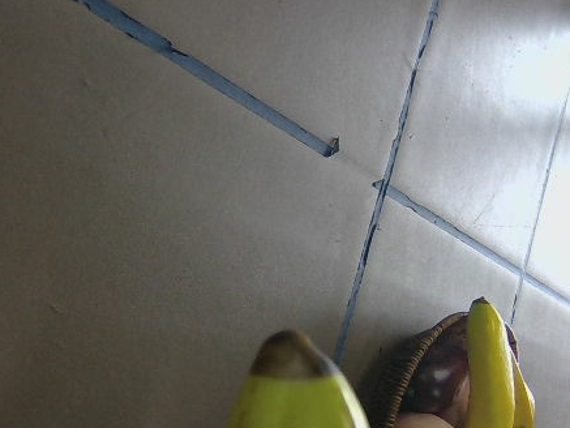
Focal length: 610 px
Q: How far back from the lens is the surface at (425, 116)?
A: 60.7 centimeters
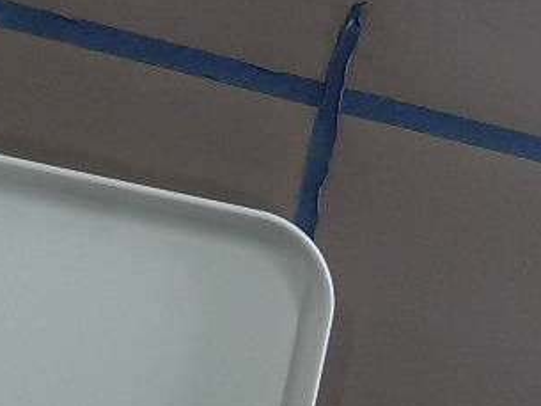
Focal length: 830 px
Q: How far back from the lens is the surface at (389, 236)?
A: 32.3 centimeters
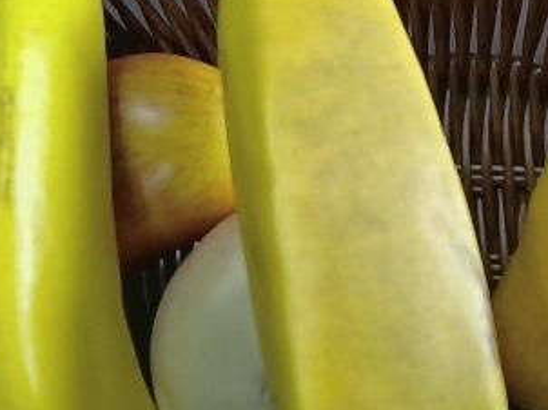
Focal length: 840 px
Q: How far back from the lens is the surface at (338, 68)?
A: 12.5 centimeters
